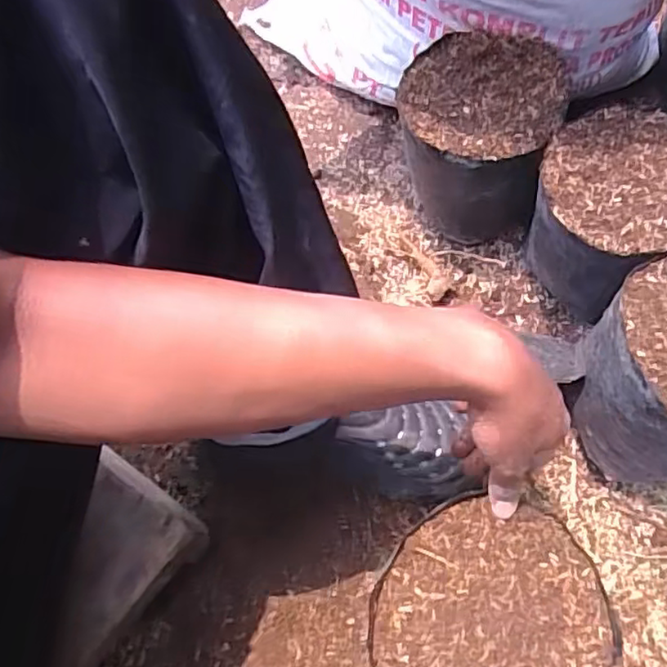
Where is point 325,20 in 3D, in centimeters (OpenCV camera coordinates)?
(-0.4, -38.3, 74.0)

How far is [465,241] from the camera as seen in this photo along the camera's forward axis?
2.225 ft

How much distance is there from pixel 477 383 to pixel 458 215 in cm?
33.0

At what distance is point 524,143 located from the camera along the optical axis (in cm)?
52.7

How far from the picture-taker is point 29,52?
265 millimetres

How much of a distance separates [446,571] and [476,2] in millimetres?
484

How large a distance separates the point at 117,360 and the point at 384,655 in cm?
25.4

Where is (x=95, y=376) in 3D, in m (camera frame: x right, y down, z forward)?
(-0.100, 0.016, 0.309)

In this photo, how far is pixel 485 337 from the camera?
13.35 inches

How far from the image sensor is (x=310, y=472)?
2.004 ft

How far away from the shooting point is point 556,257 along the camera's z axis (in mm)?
553

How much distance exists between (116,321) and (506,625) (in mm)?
299

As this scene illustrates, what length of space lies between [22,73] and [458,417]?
0.418 metres

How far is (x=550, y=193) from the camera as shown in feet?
1.667

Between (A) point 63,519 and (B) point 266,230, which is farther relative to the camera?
(A) point 63,519

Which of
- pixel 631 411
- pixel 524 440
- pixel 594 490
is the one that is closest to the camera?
pixel 524 440

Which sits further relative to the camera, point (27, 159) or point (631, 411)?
point (631, 411)

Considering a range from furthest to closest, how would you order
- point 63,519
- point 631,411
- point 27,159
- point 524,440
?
point 63,519 > point 631,411 > point 524,440 > point 27,159

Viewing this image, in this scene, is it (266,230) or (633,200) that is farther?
(633,200)

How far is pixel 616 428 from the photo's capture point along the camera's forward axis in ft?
1.618

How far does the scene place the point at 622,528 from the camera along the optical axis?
558 mm

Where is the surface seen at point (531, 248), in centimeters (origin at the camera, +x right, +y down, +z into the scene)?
(20.7, -8.8, 61.1)

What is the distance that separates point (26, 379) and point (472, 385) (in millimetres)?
204
